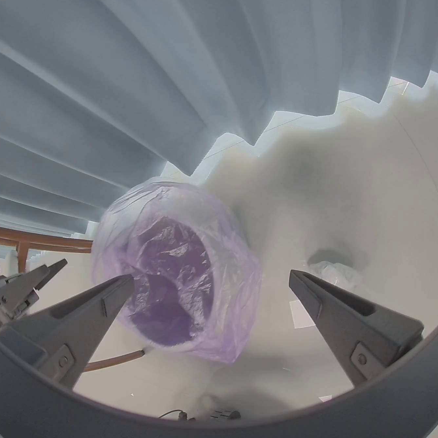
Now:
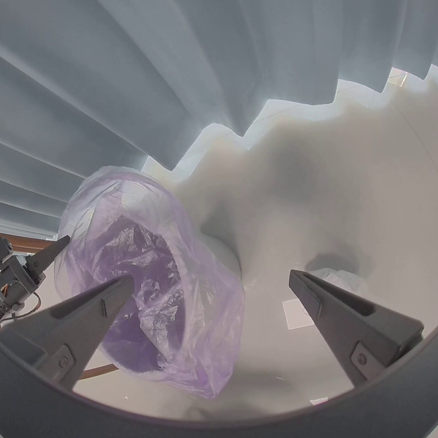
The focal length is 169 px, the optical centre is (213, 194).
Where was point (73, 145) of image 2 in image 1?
[100, 153]
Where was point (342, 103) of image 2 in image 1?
[343, 112]
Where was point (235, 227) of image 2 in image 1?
[246, 225]
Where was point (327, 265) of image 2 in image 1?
[326, 259]
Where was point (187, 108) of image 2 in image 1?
[203, 120]
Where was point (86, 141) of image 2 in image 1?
[112, 149]
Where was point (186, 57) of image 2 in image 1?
[205, 79]
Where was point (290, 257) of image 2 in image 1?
[294, 252]
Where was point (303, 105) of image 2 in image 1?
[308, 115]
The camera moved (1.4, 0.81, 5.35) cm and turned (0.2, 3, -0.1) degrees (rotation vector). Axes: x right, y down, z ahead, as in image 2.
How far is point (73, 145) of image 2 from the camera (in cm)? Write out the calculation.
Same point in image 1: (100, 153)
Lens distortion: too large to triangulate
Depth ≈ 32.9 cm
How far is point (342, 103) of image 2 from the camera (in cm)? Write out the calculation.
Same point in image 1: (343, 112)
Lens distortion: too large to triangulate
Depth ≈ 32.8 cm
